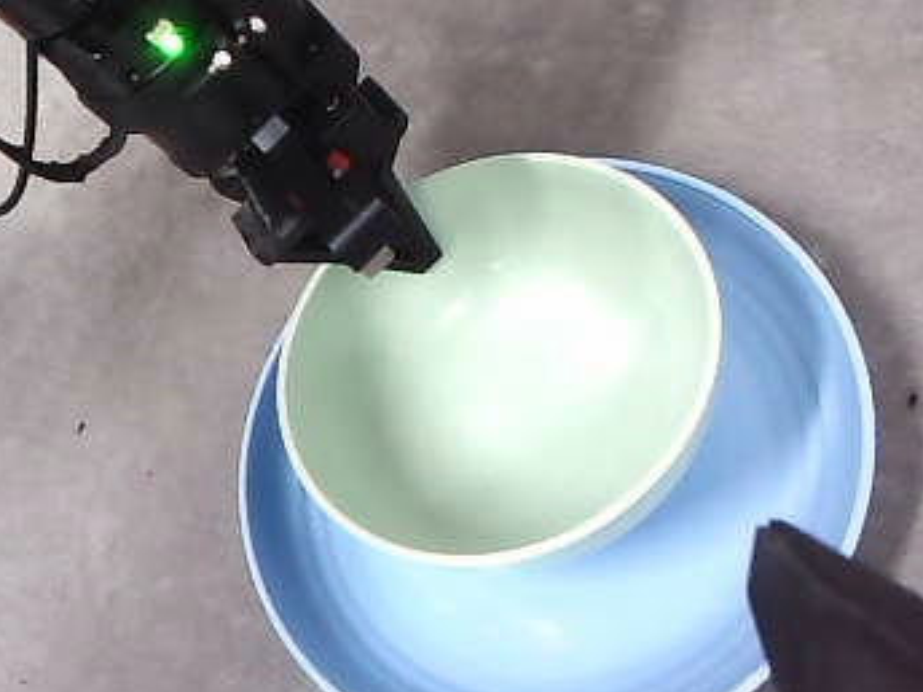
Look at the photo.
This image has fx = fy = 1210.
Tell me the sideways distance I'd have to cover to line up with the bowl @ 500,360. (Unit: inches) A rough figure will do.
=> 3 inches right
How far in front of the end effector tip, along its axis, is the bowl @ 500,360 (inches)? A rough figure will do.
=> 11 inches
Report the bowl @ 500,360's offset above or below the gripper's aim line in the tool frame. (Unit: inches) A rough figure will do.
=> 4 inches down
